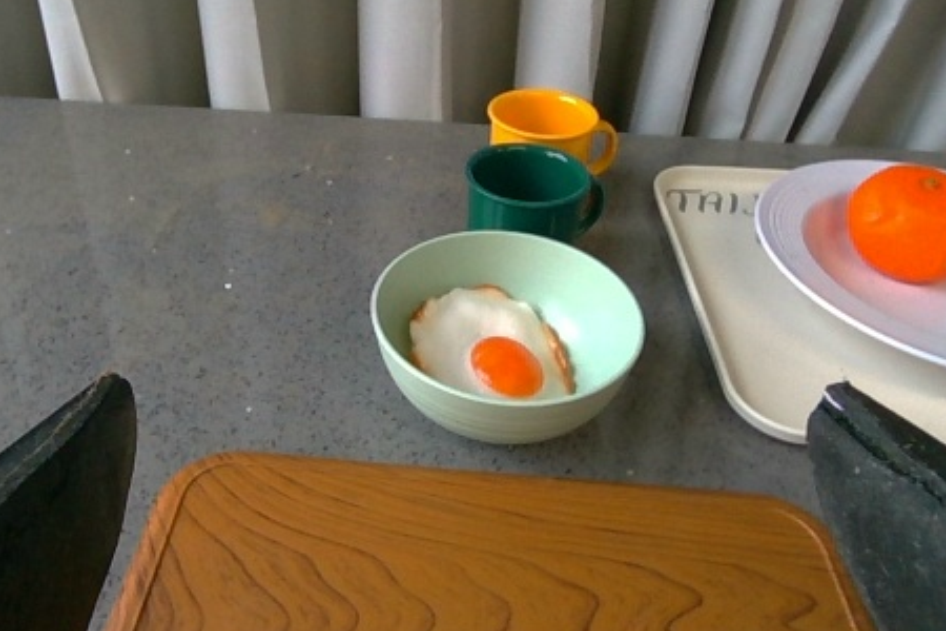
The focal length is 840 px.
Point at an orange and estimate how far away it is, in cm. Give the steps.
Location: (917, 217)
Edge pixels: (916, 165), (916, 282)
Apparent size = 282 - 165 = 117 px
Actual size ≈ 7.2 cm
Depth = focal length × actual size / apparent size = 840 × 7.2 / 117 = 51.7 cm
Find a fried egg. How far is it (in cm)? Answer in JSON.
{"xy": [482, 341], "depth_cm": 43.5}
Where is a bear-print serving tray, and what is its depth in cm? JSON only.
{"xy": [780, 348], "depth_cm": 47.3}
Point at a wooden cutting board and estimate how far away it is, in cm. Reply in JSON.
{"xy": [299, 585], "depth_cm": 33.0}
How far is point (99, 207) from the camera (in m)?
0.593
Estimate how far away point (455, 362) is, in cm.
42.1
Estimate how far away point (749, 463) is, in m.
0.401
